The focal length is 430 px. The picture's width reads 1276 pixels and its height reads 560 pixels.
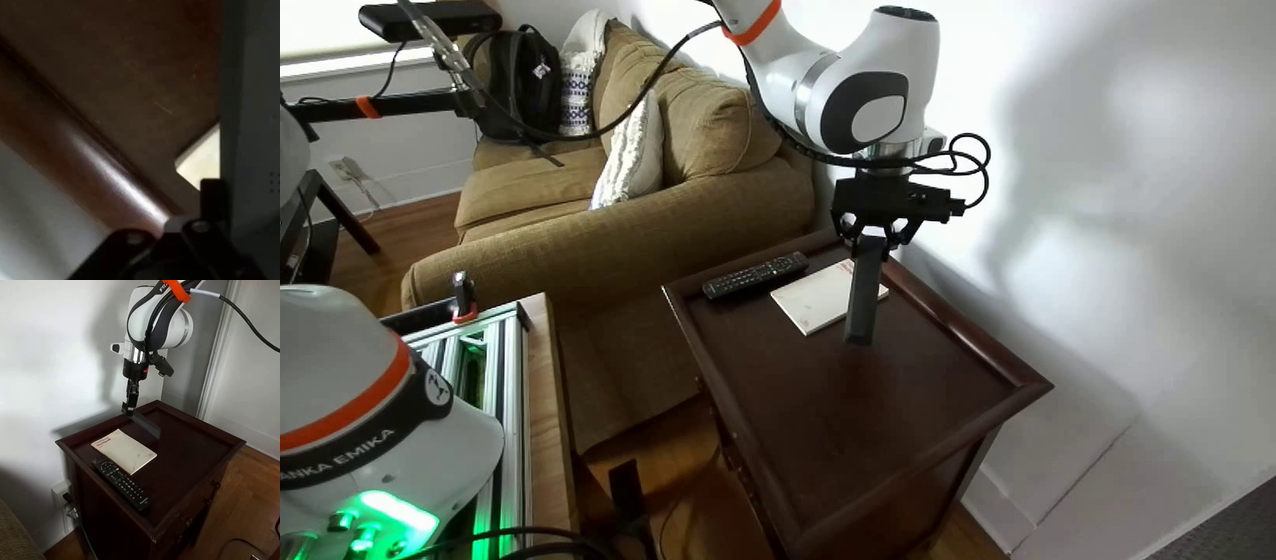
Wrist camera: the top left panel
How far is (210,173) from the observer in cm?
28.7

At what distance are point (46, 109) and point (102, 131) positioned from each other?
0.123 ft

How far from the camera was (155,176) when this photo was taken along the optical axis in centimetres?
29.7

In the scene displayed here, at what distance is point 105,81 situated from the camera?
0.904 ft

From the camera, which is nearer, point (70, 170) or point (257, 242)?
point (257, 242)

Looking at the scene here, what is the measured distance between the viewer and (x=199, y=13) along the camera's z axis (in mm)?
250

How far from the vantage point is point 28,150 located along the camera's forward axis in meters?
0.270

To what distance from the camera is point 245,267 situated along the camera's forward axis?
0.095m

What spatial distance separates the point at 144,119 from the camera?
281mm

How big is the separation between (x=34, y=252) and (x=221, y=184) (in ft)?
0.863

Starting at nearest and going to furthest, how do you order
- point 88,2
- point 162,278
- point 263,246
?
point 162,278 → point 263,246 → point 88,2

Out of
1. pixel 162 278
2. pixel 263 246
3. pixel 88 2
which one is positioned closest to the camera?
pixel 162 278

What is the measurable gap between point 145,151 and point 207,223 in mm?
167

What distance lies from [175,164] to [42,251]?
162 millimetres

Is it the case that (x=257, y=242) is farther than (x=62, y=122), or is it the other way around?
(x=62, y=122)

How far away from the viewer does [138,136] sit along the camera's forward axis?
0.940ft

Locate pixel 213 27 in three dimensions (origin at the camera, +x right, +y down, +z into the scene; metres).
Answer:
(0.043, -0.066, 0.252)

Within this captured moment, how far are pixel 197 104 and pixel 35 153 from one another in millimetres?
104

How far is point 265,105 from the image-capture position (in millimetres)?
159

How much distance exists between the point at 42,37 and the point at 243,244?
0.603 ft

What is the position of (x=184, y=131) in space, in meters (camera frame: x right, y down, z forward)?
(0.029, -0.006, 0.280)

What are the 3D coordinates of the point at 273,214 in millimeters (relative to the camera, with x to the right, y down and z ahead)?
(48, 27, 148)
